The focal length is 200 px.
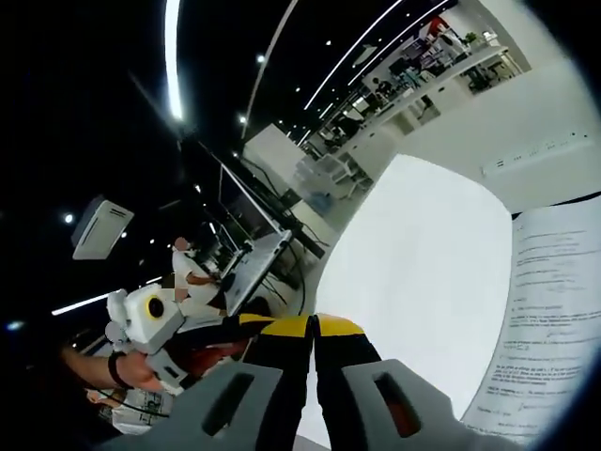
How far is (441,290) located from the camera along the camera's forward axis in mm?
191

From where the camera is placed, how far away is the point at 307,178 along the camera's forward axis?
399.6 centimetres

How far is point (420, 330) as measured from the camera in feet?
0.582

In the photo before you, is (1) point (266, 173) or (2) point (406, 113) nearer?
(2) point (406, 113)

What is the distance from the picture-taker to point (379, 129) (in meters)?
2.108

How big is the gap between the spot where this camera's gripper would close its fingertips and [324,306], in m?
0.271

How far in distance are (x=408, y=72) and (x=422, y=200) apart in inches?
216.16

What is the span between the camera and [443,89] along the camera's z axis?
1255mm

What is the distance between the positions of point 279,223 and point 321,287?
0.190 metres

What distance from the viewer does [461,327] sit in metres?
0.134

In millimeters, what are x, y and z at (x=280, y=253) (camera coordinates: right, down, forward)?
(-67, 58, 479)

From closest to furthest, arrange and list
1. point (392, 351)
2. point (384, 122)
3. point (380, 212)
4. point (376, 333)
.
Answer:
point (392, 351) < point (376, 333) < point (380, 212) < point (384, 122)

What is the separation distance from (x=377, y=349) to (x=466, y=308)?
0.387 ft

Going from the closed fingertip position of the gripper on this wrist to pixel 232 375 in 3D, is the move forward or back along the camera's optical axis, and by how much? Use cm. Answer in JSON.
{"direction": "back", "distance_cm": 7.8}

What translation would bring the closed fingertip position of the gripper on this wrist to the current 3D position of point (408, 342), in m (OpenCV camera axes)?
(0.110, 0.066, 0.051)

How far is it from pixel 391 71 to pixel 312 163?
3.608m

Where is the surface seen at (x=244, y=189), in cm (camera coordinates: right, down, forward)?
(-15.7, -10.0, 47.0)

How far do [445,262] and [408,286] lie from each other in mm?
62

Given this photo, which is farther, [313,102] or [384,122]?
[313,102]

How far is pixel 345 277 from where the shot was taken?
404 millimetres

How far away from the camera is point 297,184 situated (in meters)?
4.243

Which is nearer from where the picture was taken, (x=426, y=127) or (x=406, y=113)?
(x=426, y=127)

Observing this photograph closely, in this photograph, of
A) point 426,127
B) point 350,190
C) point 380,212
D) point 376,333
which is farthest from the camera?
point 350,190

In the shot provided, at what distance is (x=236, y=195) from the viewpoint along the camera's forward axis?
533mm

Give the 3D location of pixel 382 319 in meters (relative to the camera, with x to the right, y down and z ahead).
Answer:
(0.102, 0.123, 0.238)

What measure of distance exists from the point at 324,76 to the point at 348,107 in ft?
3.515

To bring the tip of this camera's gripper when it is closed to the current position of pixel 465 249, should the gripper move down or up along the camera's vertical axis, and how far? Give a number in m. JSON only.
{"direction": "up", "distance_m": 0.036}
